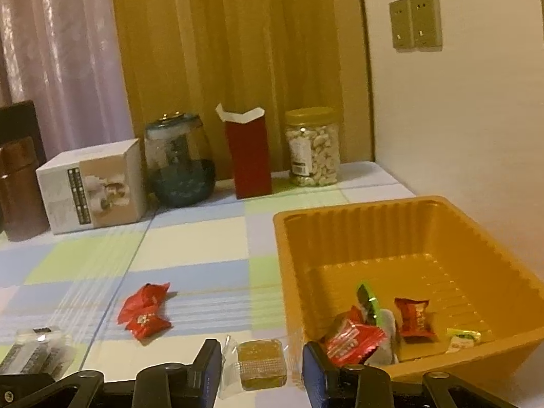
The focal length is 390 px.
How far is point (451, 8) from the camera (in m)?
0.374
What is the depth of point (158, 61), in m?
0.687
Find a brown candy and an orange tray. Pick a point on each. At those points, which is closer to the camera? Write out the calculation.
Brown candy: pixel (263, 363), depth ≈ 13.3 cm
Orange tray: pixel (494, 251), depth ≈ 31.6 cm
Comparison: 13.3 < 31.6
Closer: brown candy
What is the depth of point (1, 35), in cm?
123.2
